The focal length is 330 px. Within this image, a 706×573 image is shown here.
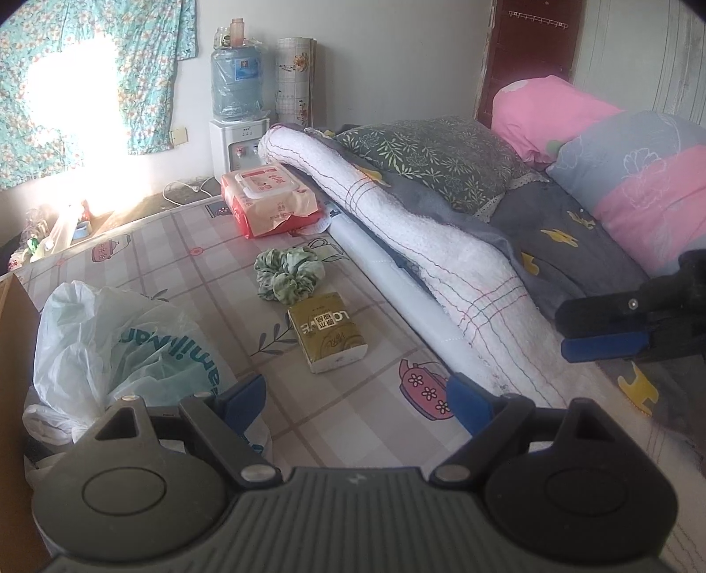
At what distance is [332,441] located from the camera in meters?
0.26

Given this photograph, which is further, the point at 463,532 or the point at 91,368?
the point at 91,368

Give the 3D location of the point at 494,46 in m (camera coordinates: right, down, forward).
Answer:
(1.144, -2.124, 1.946)

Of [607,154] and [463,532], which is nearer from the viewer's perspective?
[463,532]

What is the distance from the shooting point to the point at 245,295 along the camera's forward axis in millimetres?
374

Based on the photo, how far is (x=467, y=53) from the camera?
6.512 ft

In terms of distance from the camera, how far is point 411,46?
1.73m

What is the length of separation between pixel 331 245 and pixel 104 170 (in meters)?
1.63

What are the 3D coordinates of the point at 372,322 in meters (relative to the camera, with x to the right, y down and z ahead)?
(0.017, 0.023, 0.355)

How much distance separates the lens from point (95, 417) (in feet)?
0.49

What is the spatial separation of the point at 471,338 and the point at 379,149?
13.64 inches

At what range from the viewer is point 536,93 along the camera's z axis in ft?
1.96

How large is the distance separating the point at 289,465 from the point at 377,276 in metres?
0.24

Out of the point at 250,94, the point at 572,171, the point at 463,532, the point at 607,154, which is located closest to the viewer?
the point at 463,532

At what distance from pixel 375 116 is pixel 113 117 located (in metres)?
1.63

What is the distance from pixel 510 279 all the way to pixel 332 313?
188mm

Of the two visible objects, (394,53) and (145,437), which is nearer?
(145,437)

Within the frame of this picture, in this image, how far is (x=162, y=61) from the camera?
3.533 ft

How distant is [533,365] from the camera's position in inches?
10.58

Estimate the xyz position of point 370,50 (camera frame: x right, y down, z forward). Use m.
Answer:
(0.086, -1.573, 1.623)

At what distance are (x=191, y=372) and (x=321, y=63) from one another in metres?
1.96

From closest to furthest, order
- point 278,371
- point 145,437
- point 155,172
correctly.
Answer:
point 145,437 < point 278,371 < point 155,172

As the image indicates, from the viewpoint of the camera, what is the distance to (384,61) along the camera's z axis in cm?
172.5
